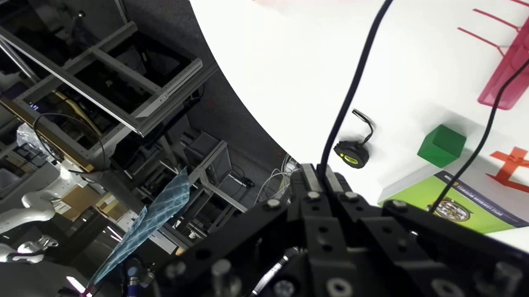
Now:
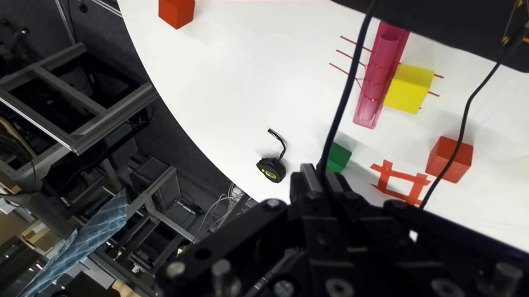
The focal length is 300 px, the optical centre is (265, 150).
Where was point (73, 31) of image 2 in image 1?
[124, 11]
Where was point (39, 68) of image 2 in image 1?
[97, 50]
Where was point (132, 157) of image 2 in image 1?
[184, 132]
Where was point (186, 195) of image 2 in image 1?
[237, 168]
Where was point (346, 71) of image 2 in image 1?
[483, 38]
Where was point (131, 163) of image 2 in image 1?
[184, 138]
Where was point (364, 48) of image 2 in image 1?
[520, 3]
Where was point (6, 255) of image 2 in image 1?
[84, 219]
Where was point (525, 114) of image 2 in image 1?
out of view
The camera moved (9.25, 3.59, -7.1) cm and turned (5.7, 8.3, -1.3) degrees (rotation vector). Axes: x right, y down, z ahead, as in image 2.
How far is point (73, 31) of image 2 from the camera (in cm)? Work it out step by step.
In image 1: (124, 11)
Lens distortion: small
Without the rotation = (124, 11) rotated by (-5.7, -8.3, 1.3) degrees = (77, 32)
Shift in x = 77 - 73 = 4 px, too small to triangulate
Depth ≈ 314.6 cm
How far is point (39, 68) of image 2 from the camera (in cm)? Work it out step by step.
In image 1: (97, 50)
Lens distortion: small
Without the rotation = (97, 50) rotated by (-5.7, -8.3, 1.3) degrees = (43, 70)
Shift in x = 43 - 39 = 4 px, too small to triangulate
Depth ≈ 303.9 cm
